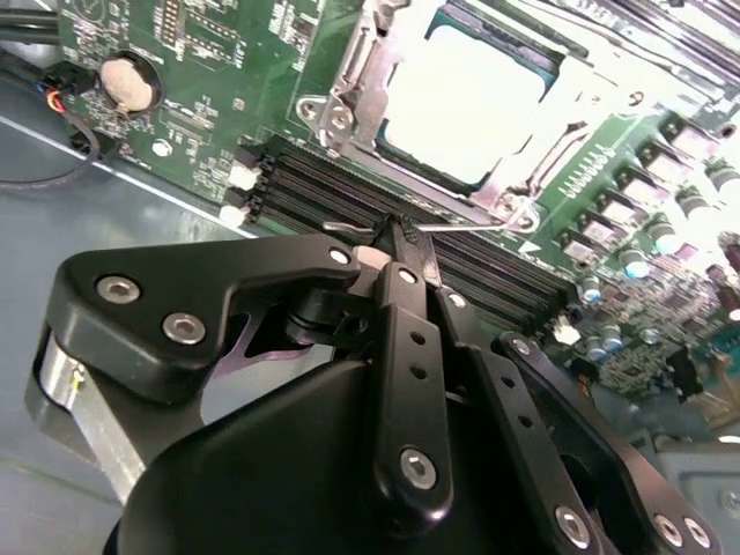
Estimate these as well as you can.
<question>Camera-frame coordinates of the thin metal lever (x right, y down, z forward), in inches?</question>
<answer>(1.8, -0.7, 7.1)</answer>
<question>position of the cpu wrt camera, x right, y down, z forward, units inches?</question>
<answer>(1.4, -2.2, 5.8)</answer>
